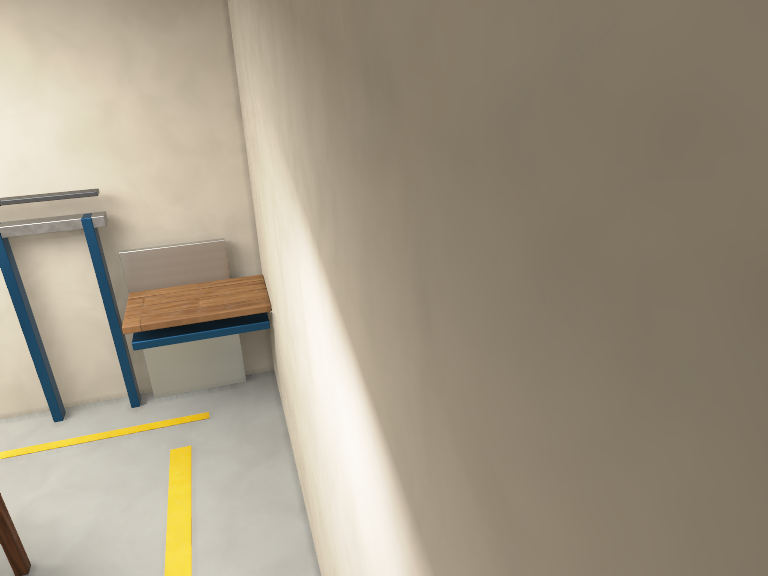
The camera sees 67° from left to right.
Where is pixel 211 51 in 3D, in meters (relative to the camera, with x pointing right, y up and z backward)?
(-1.026, 1.406, -3.437)

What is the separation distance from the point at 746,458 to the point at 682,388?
0.04 m

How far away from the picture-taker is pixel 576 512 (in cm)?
40.4

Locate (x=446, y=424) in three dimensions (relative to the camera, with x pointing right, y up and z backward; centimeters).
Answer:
(7.0, -15.3, -64.9)

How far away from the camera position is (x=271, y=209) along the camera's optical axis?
99.38 inches

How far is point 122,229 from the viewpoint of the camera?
372.2 cm

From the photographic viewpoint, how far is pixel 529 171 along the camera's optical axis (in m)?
0.40

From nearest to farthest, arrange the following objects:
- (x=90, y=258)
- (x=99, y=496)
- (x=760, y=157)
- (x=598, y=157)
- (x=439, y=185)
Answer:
(x=760, y=157) < (x=598, y=157) < (x=439, y=185) < (x=99, y=496) < (x=90, y=258)

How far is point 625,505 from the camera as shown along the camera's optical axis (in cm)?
34.7

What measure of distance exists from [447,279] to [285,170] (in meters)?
1.32

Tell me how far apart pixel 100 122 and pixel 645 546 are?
148.34 inches

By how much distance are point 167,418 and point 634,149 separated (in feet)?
13.64

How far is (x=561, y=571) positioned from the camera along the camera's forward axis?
1.436 ft

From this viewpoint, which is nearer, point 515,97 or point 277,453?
point 515,97

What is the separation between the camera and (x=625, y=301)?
1.048ft

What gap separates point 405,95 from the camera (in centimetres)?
62.0

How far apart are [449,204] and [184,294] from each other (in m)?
3.47

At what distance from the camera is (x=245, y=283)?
12.691ft

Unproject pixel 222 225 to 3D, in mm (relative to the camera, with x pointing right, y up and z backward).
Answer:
(-1089, 422, -3898)

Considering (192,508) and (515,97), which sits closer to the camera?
(515,97)

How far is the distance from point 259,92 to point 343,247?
4.679ft

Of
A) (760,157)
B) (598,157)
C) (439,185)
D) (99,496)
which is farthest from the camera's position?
(99,496)

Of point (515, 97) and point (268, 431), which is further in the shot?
point (268, 431)
